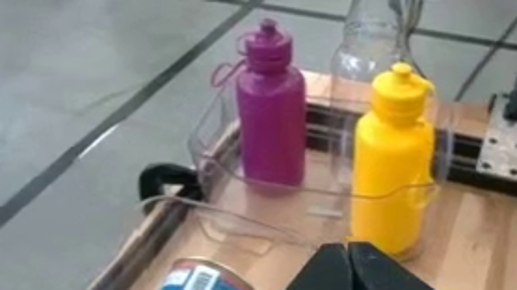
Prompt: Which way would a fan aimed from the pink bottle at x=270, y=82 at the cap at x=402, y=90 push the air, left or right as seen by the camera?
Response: Right.

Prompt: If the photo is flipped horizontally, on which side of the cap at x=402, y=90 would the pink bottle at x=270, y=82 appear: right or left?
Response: Right.

